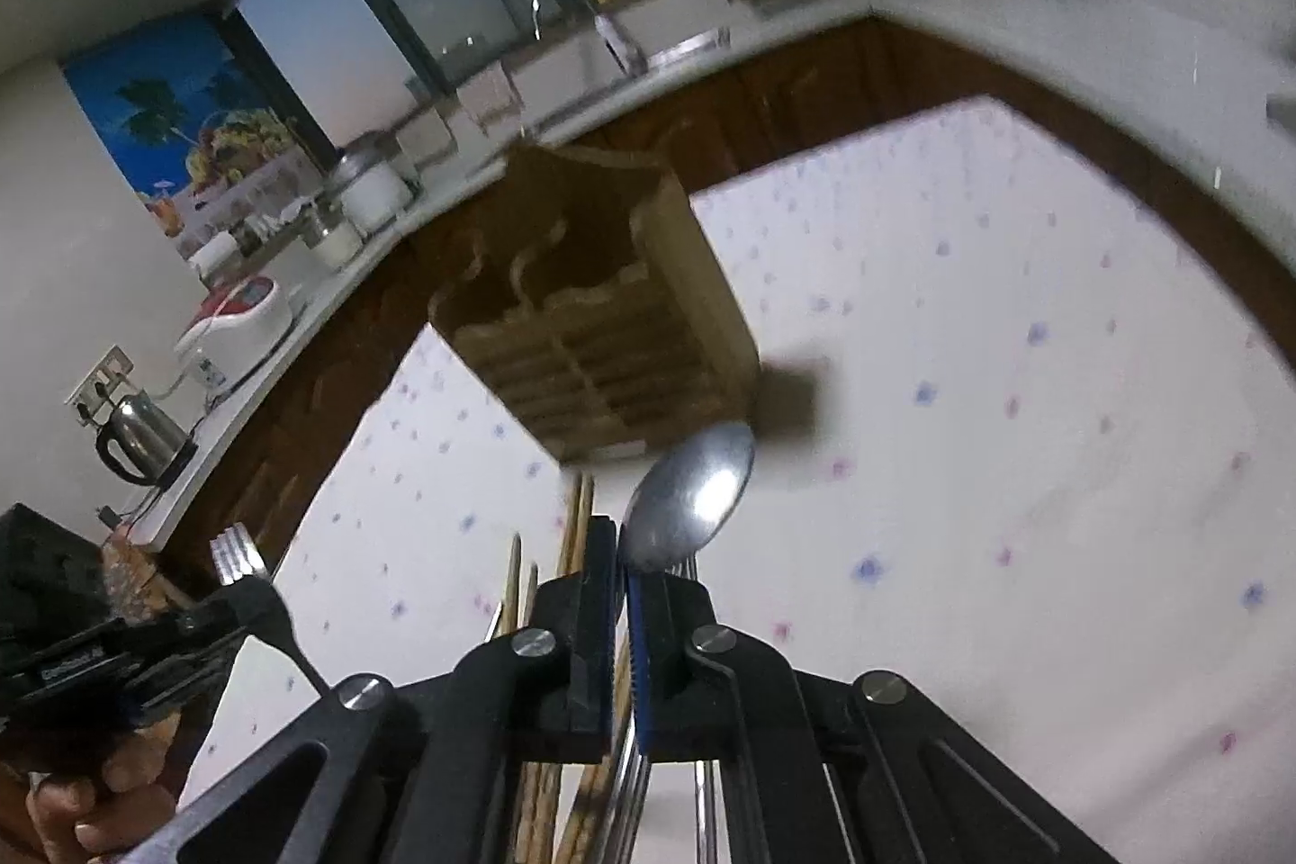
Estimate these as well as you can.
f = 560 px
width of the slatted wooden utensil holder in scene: 154 mm.
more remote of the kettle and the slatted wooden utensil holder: The kettle.
